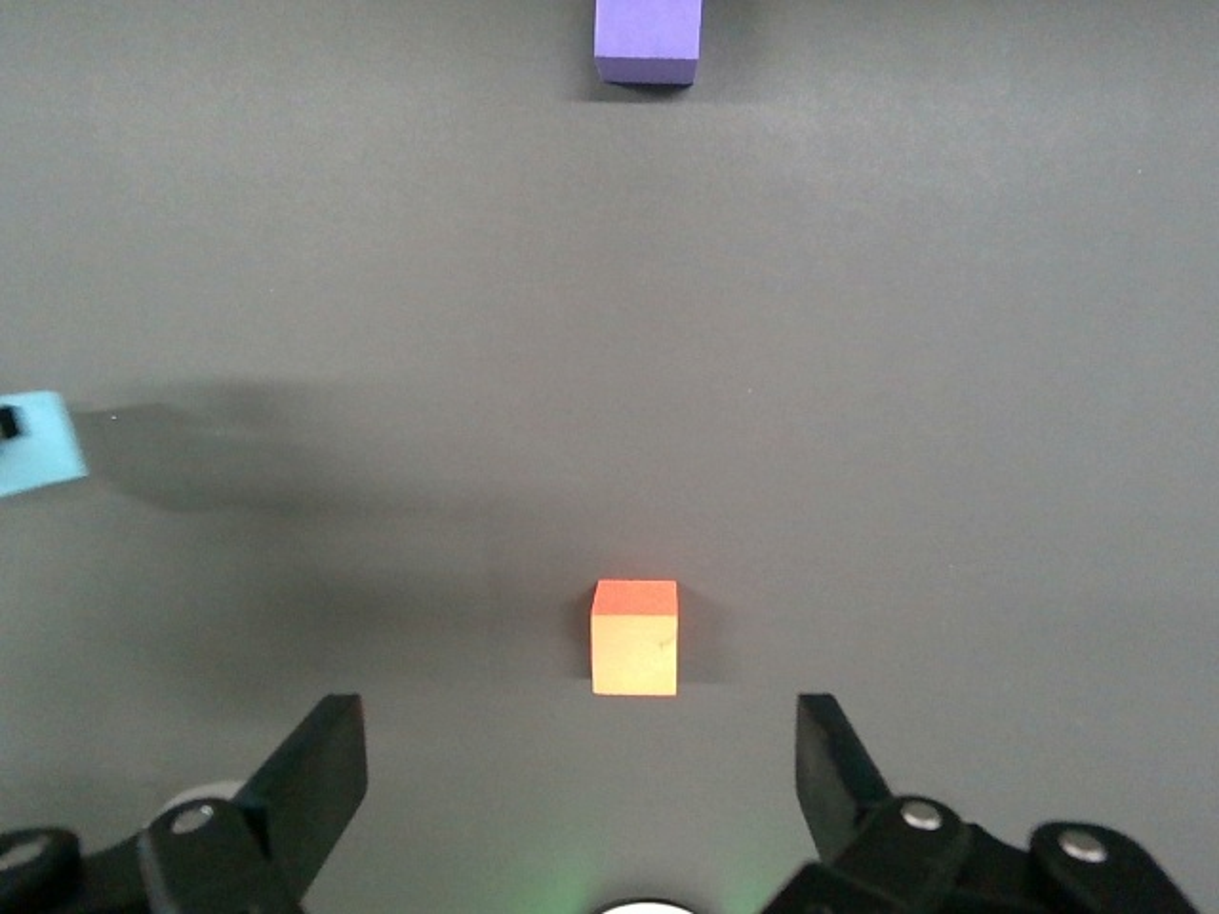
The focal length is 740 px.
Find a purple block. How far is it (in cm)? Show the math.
Pixel: (644, 42)
Endpoints: (595, 42), (698, 42)
Apparent size = 698 - 595 = 103 px
Physical size ~ 6.0 cm
Distance = focal length * physical size / apparent size = 740 * 6.0 / 103 = 43.1 cm
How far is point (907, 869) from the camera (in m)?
0.095
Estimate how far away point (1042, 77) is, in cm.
47.0
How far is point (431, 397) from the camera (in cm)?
54.5
